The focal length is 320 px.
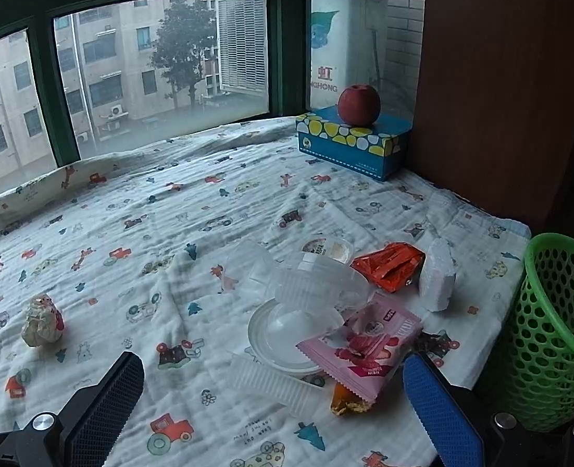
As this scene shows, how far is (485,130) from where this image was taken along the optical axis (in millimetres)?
449

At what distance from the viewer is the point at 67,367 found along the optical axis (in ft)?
0.860

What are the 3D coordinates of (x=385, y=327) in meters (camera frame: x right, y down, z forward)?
(0.096, 0.089, 0.290)

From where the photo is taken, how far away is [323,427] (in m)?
0.227

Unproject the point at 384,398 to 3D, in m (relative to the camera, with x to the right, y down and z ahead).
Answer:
(0.087, 0.142, 0.244)

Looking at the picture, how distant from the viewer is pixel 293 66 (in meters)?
0.844

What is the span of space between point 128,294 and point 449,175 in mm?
563

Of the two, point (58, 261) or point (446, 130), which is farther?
point (446, 130)

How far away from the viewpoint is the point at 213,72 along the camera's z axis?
749 millimetres

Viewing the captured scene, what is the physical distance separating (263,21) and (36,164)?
687 mm

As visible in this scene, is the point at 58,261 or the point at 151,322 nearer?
the point at 151,322

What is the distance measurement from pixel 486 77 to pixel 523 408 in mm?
497

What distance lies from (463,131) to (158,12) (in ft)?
2.242

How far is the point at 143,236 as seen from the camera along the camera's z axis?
45.3cm

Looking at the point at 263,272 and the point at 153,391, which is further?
the point at 263,272

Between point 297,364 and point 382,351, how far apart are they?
0.259 feet

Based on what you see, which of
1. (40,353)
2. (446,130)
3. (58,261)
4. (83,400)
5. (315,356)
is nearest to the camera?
(83,400)

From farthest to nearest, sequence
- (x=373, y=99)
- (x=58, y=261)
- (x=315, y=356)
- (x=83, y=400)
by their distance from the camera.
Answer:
(x=373, y=99), (x=58, y=261), (x=315, y=356), (x=83, y=400)

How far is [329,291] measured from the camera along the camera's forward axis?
0.270 metres

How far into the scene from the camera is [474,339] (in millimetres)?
282

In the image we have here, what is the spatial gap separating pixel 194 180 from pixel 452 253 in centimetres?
47.2

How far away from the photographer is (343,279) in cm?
27.2

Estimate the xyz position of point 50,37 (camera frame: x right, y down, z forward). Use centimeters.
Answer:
(-45.2, -40.6, 41.4)
